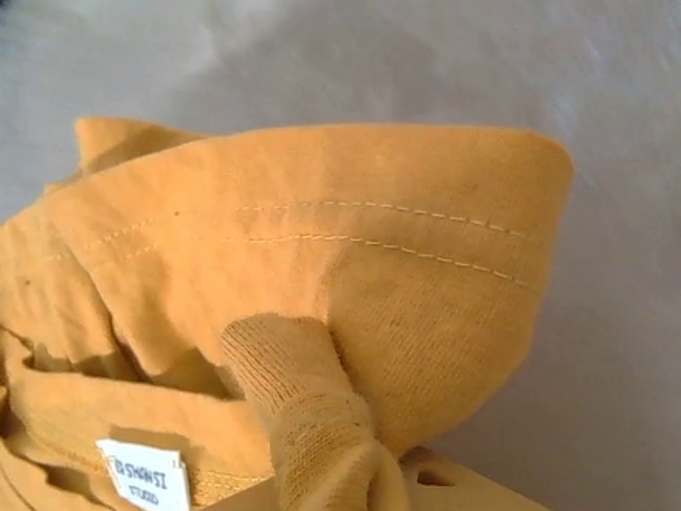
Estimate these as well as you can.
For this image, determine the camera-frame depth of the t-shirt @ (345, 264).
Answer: 10.2cm
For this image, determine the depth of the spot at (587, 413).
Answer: 16.1cm
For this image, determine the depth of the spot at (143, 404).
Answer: 14.3cm
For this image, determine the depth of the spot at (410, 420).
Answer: 8.6cm
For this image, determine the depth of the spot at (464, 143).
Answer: 9.3cm
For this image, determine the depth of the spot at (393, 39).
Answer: 22.1cm
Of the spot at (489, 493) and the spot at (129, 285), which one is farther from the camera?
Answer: the spot at (129, 285)
